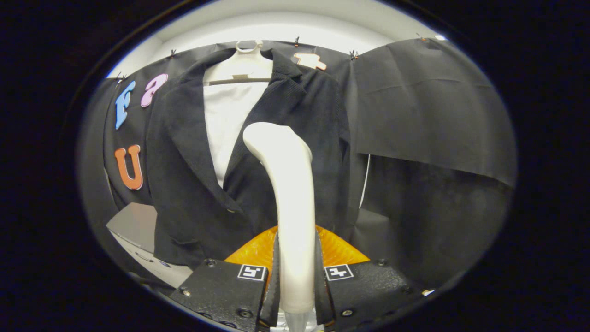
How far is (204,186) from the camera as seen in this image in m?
0.176

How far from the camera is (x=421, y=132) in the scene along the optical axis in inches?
15.35

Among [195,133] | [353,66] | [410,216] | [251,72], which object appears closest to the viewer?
[195,133]

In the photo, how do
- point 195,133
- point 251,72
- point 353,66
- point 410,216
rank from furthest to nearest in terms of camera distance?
point 353,66 → point 410,216 → point 251,72 → point 195,133

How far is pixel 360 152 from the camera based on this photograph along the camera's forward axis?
0.730m

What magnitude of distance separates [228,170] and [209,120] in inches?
3.71

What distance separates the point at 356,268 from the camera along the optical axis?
60 millimetres

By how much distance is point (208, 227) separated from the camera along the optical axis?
0.605 ft

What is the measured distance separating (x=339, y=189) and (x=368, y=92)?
69.5 centimetres

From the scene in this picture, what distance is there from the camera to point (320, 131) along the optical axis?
0.225m

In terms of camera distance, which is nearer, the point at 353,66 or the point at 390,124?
the point at 390,124

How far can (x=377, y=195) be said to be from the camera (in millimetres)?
739

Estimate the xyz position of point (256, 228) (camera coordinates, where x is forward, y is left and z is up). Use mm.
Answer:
(210, 67, -109)

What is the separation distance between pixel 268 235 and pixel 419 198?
0.671 metres

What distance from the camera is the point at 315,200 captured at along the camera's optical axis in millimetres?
231

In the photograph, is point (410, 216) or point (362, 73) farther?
point (362, 73)

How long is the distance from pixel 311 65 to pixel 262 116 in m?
0.732

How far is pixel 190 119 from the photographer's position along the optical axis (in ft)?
0.521

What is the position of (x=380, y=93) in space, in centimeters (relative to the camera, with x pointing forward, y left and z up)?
(55.1, -39.8, 41.4)

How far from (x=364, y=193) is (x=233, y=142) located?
84.3 centimetres

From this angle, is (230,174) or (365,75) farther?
(365,75)

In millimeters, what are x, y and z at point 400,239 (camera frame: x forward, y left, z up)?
(558, -539, -434)

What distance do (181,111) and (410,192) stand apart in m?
0.816
